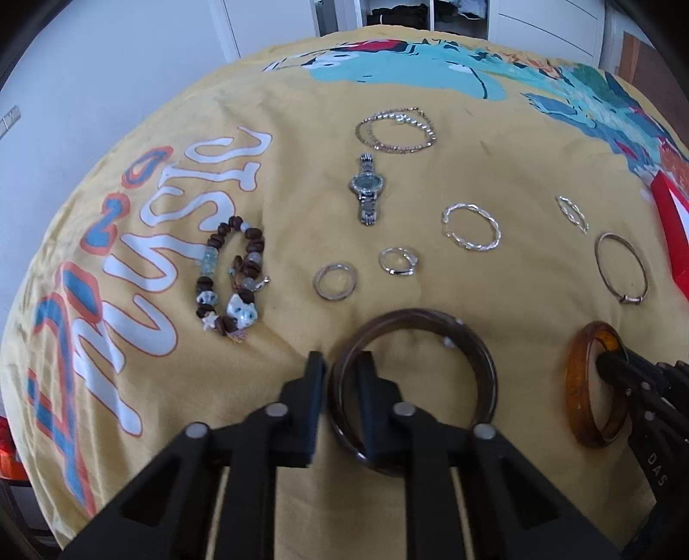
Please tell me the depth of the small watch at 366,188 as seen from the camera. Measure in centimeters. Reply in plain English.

In this image, the depth of the small watch at 366,188 is roughly 17.3 cm.

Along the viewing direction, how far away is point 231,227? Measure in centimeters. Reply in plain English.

The range from the camera to point 231,227 is 16.3 cm.

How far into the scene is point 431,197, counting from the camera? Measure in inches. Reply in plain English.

In this image, the depth of point 431,197 is roughly 6.4 in.

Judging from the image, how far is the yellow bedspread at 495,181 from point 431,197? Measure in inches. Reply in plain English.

The vector from the yellow bedspread at 495,181 to point 431,197 has a length of 2.3 in.

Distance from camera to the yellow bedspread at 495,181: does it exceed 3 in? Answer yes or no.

Yes

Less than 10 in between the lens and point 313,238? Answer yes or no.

Yes

